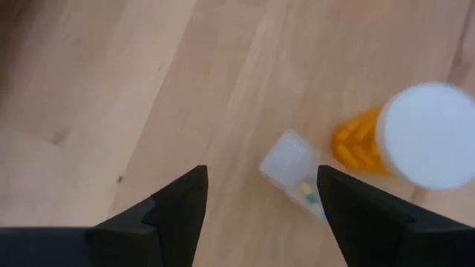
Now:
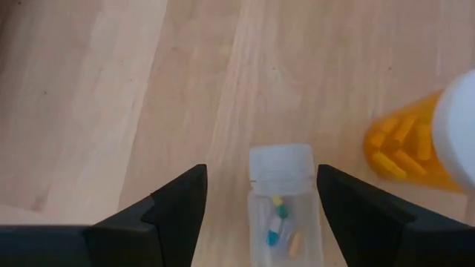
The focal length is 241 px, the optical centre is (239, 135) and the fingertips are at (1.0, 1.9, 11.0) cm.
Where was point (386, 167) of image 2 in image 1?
[344, 157]
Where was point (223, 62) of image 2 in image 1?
[245, 46]
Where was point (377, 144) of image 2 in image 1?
[341, 139]
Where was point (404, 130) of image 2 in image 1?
[363, 132]
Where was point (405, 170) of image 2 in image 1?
[358, 161]
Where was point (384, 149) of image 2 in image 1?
[346, 143]
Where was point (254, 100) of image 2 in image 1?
[266, 83]
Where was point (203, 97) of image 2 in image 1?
[224, 74]
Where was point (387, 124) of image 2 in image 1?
[352, 125]
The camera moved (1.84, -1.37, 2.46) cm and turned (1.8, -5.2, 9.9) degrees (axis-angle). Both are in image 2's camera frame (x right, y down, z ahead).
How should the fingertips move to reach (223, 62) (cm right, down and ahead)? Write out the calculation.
Match in image 1: (245, 46)
Lens distortion: small
Without the rotation = (245, 46) rotated by (-1.8, 5.2, -9.9) degrees = (252, 53)
Shift in x = 252 − 223 = 29 px
Pixels from centre = 252 − 239 = 13 px
Depth = (focal length × move right − pixels from centre × move ahead) / shift = (241 × 1.84 − 13 × 2.46) / 29 = (443.44 − 31.98) / 29 = 411.46 / 29 = 14.2 cm
Right of the camera = (x − centre x) × depth / focal length = (223 − 239) × 14.2 / 241 = -0.9 cm
Down from the camera = (y − centre y) × depth / focal length = (62 − 135) × 14.2 / 241 = -4.3 cm
Offset = (right, down, depth) − fingertips = (-0.9, -4.3, 14.2) − (1.0, 1.9, 11.0) = (-1.9, -6.2, 3.2) cm
If I closed now, would that point be between the fingertips? no
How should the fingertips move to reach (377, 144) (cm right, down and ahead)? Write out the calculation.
Match in image 1: (341, 139)
Lens distortion: too large to triangulate
Depth by eye ≈ 11.8 cm
Right of the camera = (x − centre x) × depth / focal length = (377 − 239) × 11.8 / 241 = 6.8 cm
Down from the camera = (y − centre y) × depth / focal length = (144 − 135) × 11.8 / 241 = 0.4 cm
Offset = (right, down, depth) − fingertips = (6.8, 0.4, 11.8) − (1.0, 1.9, 11.0) = (5.8, -1.5, 0.8) cm
If I closed now, would that point be between the fingertips? no
